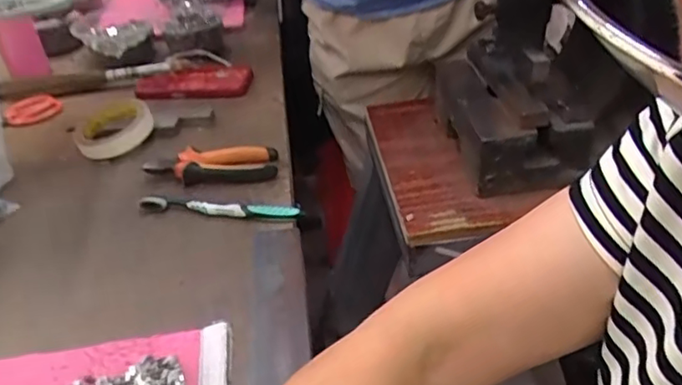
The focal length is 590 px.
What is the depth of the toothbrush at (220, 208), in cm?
64.1
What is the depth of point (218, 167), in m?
0.685
